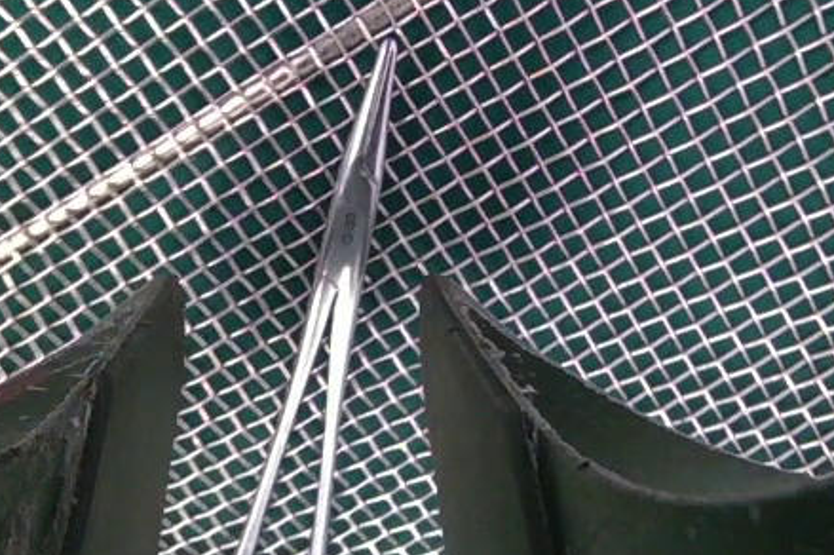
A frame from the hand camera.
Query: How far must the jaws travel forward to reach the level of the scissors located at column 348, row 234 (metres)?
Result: 0.010 metres
